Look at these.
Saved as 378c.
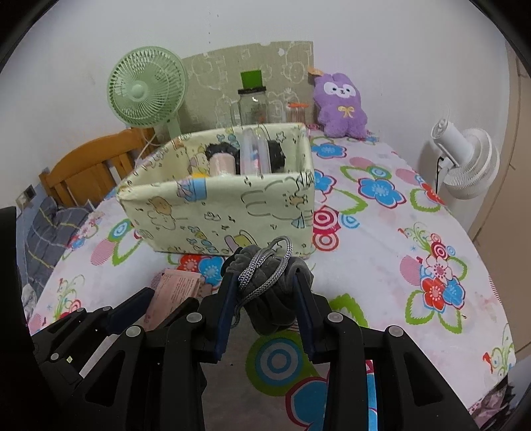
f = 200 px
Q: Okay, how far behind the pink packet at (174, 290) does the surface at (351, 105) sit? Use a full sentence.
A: Along the depth axis, the surface at (351, 105) lies beyond the pink packet at (174, 290) by 27.6cm.
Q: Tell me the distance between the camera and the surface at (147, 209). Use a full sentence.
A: In this image, the depth of the surface at (147, 209) is roughly 17.5cm.
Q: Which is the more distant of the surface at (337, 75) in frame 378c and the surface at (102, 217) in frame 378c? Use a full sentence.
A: From the camera's viewpoint, the farther of the surface at (337, 75) in frame 378c and the surface at (102, 217) in frame 378c is the surface at (337, 75) in frame 378c.
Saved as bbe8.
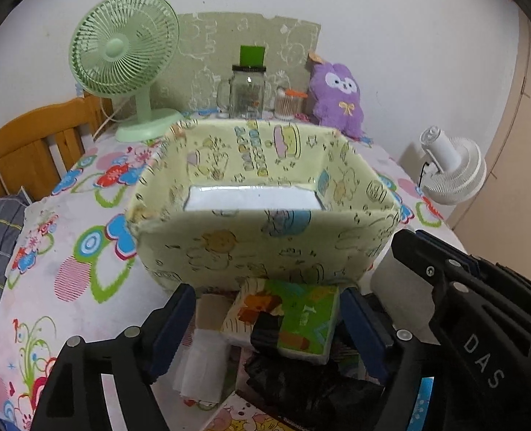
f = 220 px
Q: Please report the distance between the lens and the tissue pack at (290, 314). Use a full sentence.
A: From the viewpoint of this photo, the tissue pack at (290, 314) is 14.4cm away.
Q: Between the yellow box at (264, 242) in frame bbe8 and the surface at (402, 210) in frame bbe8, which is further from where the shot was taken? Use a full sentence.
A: Measured from the camera, the farther of the surface at (402, 210) in frame bbe8 and the yellow box at (264, 242) in frame bbe8 is the surface at (402, 210) in frame bbe8.
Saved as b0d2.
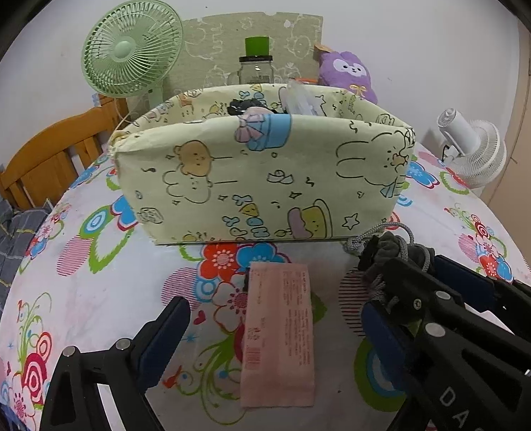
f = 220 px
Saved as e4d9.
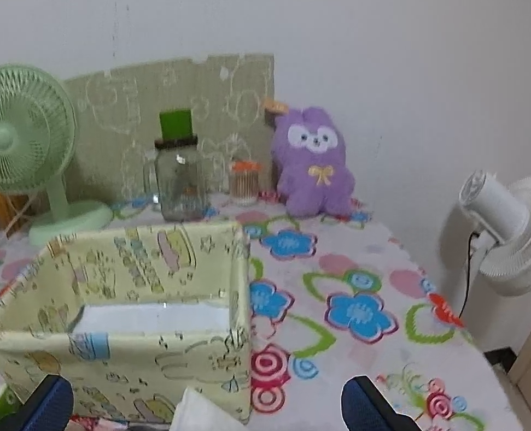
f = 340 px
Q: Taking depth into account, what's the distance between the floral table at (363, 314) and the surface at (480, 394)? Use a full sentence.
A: Taking depth into account, the floral table at (363, 314) and the surface at (480, 394) are 15.4cm apart.
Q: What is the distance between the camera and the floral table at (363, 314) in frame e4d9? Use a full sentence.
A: Looking through the camera, the floral table at (363, 314) in frame e4d9 is about 33.8cm away.
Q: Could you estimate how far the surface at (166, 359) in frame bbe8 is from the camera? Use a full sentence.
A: In camera coordinates, the surface at (166, 359) in frame bbe8 has a depth of 6.6cm.
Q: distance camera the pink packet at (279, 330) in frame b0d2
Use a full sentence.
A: Measured from the camera, the pink packet at (279, 330) in frame b0d2 is 10.8cm away.
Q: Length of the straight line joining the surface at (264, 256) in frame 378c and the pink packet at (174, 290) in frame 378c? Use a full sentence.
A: The surface at (264, 256) in frame 378c and the pink packet at (174, 290) in frame 378c sit about 8.0cm from each other.
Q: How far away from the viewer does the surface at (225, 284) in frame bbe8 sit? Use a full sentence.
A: The surface at (225, 284) in frame bbe8 sits 17.1cm from the camera.
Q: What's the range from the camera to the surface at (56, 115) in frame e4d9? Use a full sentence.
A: Seen from the camera, the surface at (56, 115) in frame e4d9 lies at a depth of 40.0cm.
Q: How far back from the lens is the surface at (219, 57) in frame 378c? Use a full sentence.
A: From where the picture was taken, the surface at (219, 57) in frame 378c is about 44.2cm away.
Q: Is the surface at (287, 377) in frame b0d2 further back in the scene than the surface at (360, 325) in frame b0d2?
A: no
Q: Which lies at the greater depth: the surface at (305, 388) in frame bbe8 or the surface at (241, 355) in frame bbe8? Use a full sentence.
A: Of the pair the surface at (305, 388) in frame bbe8 and the surface at (241, 355) in frame bbe8, the one farther out is the surface at (241, 355) in frame bbe8.
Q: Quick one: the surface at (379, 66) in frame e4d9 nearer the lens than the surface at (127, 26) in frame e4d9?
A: no
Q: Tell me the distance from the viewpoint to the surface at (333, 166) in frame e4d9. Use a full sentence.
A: The camera sees the surface at (333, 166) in frame e4d9 at a depth of 57.0cm.
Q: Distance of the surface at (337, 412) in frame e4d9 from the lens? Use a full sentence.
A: Looking through the camera, the surface at (337, 412) in frame e4d9 is about 22.7cm away.
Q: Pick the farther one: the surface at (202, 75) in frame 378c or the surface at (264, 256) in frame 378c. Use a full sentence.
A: Measured from the camera, the farther of the surface at (202, 75) in frame 378c and the surface at (264, 256) in frame 378c is the surface at (202, 75) in frame 378c.
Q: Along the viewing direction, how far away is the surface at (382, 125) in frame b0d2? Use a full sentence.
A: The surface at (382, 125) in frame b0d2 has a depth from the camera of 10.4cm.
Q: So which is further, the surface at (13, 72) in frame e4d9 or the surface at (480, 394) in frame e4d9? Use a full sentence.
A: Of the surface at (13, 72) in frame e4d9 and the surface at (480, 394) in frame e4d9, the one farther from the camera is the surface at (13, 72) in frame e4d9.
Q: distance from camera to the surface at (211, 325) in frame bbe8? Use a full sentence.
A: In camera coordinates, the surface at (211, 325) in frame bbe8 has a depth of 15.3cm.
